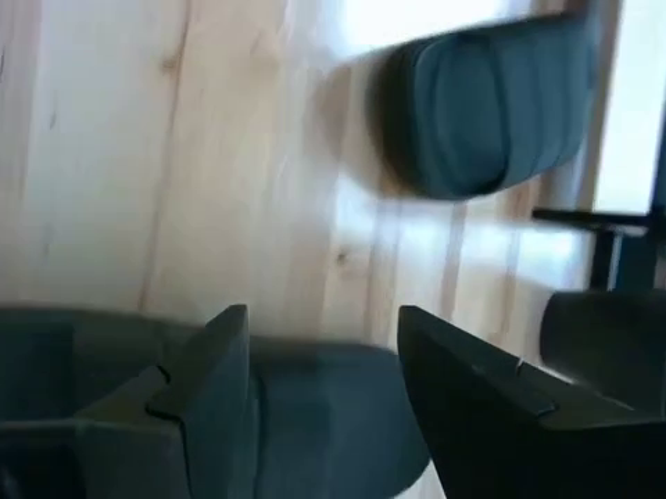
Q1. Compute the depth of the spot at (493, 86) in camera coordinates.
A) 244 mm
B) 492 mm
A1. A)

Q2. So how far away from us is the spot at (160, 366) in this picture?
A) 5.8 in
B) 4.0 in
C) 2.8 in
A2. C)

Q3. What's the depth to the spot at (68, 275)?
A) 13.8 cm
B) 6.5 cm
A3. A)

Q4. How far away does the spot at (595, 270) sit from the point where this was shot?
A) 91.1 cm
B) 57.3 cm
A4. B)

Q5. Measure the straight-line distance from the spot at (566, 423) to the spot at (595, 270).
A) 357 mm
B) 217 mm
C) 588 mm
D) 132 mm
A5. C)

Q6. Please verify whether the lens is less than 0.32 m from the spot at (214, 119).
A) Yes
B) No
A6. A)

